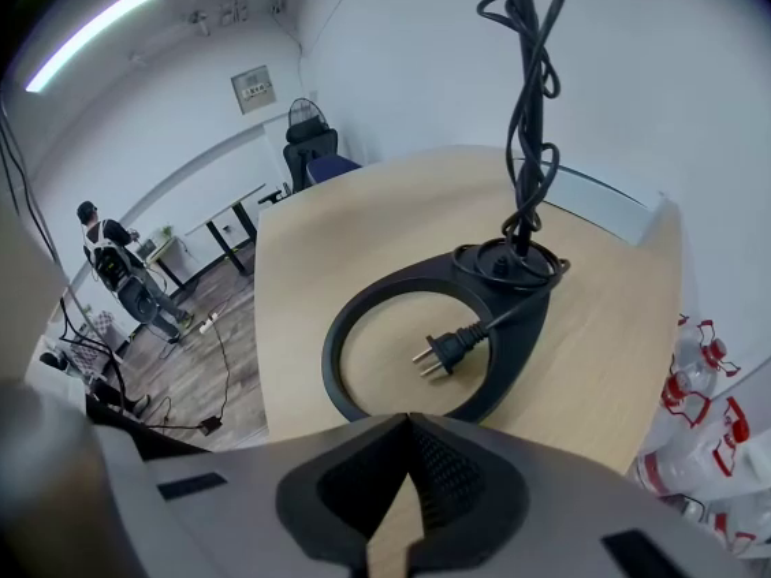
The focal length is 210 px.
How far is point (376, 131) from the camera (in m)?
1.376
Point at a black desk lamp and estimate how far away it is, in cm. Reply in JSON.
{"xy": [503, 276], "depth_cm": 15.8}
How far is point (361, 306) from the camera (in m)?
0.182
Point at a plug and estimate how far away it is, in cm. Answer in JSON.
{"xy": [446, 353], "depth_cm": 13.1}
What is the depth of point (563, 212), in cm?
26.4
